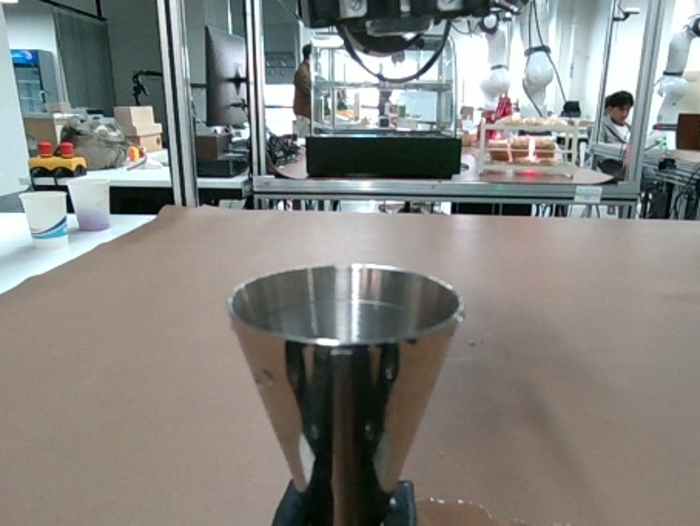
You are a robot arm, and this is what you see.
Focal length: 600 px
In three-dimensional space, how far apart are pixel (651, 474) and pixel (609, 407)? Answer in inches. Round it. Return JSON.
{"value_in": 3}
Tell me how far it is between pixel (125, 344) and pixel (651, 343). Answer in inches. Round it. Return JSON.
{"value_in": 20}
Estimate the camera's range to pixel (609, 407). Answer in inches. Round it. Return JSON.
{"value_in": 17}
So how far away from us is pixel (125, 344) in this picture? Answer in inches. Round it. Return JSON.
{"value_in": 22}
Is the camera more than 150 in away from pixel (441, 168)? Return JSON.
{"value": false}
